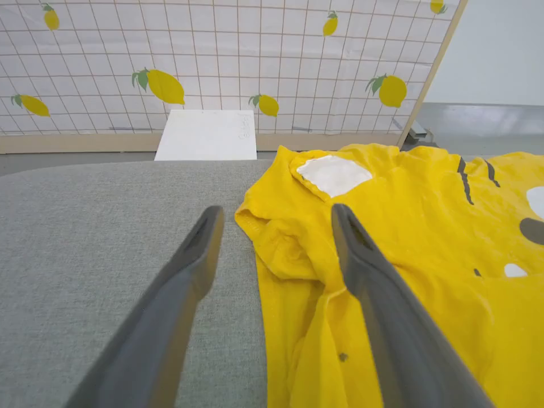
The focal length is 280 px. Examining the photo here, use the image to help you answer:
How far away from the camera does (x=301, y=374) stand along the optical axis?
0.139 meters

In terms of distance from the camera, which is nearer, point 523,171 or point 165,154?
point 523,171

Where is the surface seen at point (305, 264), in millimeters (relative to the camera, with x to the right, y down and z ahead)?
(23, 41, 192)

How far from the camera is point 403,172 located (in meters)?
0.276

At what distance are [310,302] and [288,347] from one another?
0.099 feet

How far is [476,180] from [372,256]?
25.4 cm

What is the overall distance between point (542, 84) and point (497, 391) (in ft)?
4.228

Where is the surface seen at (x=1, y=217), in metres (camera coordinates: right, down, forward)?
(-0.239, 0.013, 0.233)

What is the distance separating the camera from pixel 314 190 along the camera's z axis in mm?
248

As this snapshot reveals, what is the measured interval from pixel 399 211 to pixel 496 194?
0.339ft

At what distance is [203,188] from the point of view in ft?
0.854

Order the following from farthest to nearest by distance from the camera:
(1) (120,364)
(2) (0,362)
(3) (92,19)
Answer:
(3) (92,19) → (2) (0,362) → (1) (120,364)

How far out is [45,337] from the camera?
166mm

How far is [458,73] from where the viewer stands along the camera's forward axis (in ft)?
2.948

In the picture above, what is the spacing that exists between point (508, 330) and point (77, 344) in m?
0.262

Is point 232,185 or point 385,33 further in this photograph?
point 385,33

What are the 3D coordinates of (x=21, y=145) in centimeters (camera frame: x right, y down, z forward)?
(-71.7, -16.7, 75.4)

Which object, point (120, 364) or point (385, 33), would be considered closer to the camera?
point (120, 364)

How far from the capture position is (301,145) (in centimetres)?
84.6

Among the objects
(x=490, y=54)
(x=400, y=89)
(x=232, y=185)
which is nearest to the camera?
(x=232, y=185)

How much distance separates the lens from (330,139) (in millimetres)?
840

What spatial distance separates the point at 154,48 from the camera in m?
0.603

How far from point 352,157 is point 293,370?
0.214m
